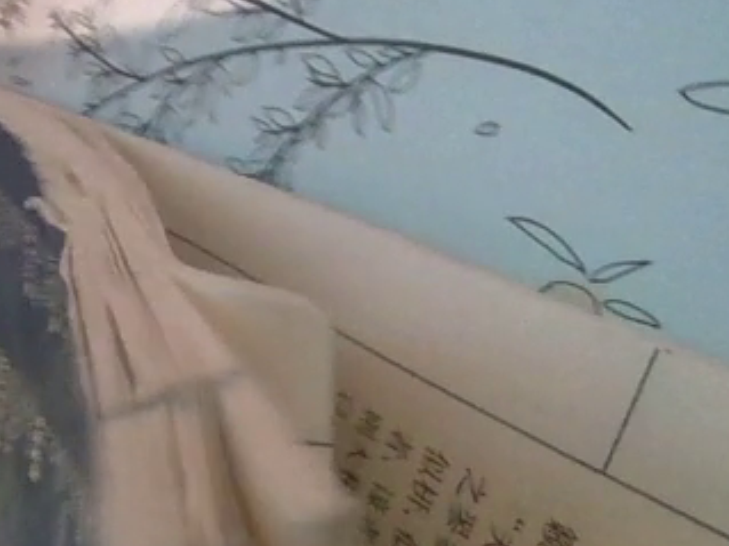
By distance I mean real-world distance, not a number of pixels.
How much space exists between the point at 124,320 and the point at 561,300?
0.181 ft

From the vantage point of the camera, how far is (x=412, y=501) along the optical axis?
0.396ft

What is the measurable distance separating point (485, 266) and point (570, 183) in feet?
0.050

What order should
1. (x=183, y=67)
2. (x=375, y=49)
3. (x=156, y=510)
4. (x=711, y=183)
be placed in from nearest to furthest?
(x=156, y=510)
(x=711, y=183)
(x=375, y=49)
(x=183, y=67)

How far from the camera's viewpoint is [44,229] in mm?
125

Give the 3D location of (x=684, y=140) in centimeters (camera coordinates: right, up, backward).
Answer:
(3.6, 1.5, -10.9)

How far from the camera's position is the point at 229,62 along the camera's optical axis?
145 mm

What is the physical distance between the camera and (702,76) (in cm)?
10.8

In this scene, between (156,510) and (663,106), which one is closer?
(156,510)

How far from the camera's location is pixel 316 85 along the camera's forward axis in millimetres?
136

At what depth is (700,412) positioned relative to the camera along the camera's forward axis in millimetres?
107

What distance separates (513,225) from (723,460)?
3.8 centimetres

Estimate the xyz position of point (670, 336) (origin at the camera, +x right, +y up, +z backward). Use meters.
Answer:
(0.036, -0.008, -0.112)

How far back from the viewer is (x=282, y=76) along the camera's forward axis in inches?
5.48

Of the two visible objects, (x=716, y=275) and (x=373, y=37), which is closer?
(x=716, y=275)

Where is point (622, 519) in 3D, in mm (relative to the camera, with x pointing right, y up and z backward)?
(30, -29, -109)

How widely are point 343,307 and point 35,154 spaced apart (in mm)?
52

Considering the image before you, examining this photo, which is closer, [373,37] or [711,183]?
[711,183]

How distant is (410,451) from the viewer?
0.122m

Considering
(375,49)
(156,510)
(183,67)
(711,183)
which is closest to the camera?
(156,510)

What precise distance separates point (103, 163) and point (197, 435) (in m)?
0.062

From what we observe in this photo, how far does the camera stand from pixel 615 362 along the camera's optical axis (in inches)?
4.41
